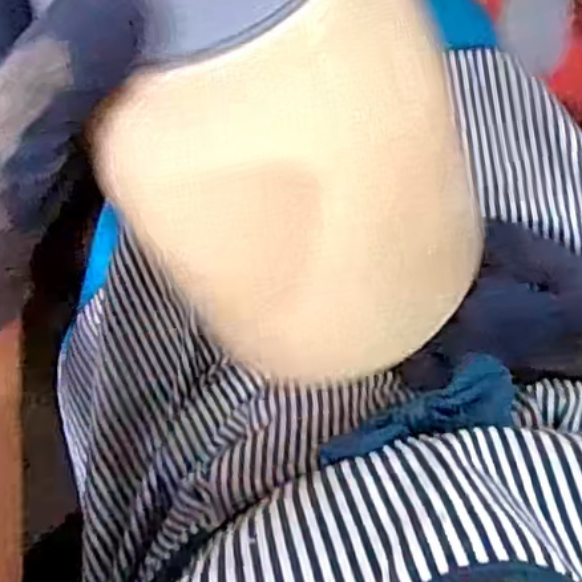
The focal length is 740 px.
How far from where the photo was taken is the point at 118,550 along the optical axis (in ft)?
1.48

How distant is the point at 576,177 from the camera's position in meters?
0.42

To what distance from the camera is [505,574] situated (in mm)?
236

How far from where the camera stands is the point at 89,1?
6.40 inches

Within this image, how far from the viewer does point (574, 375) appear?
0.42m

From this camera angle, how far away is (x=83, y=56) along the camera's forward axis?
17.0cm

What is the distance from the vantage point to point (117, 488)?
1.520ft

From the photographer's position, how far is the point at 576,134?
0.42m
